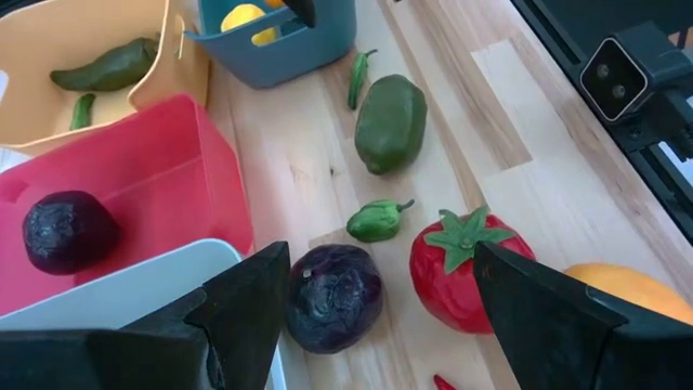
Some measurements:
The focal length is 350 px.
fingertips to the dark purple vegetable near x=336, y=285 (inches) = 4
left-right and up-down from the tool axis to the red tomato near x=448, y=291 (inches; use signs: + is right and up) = [2, -2]
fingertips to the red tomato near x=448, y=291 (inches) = 3
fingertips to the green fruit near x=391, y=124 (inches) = 6
